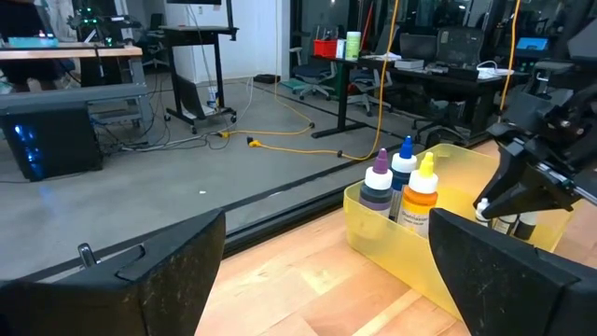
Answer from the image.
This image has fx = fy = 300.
distance from fingertips to the yellow bin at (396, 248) (millimetres) = 214
the blue bottle at (403, 167) lateral displacement from the fingertips (millimetres; use signs: + is right) = +105
distance, fingertips to the orange bottle at (420, 195) (millimetres) = 222
